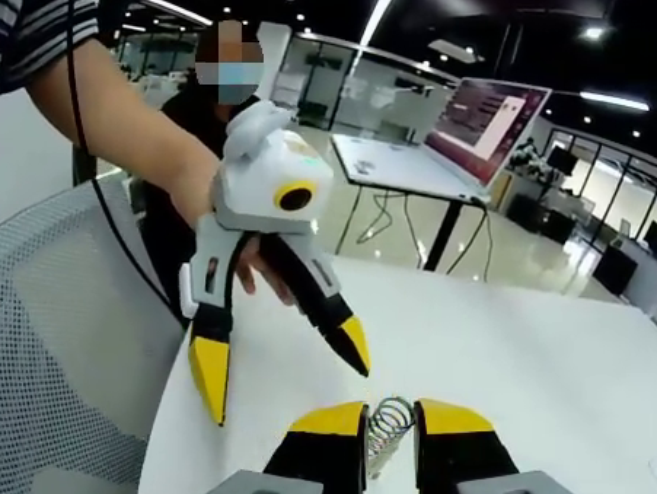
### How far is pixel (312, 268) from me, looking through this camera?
0.24 meters

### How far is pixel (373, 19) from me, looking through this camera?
4.24 meters

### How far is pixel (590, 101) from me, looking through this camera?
3.49 meters

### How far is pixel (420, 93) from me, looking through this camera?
5.03 meters

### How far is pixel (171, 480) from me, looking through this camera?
0.16 meters

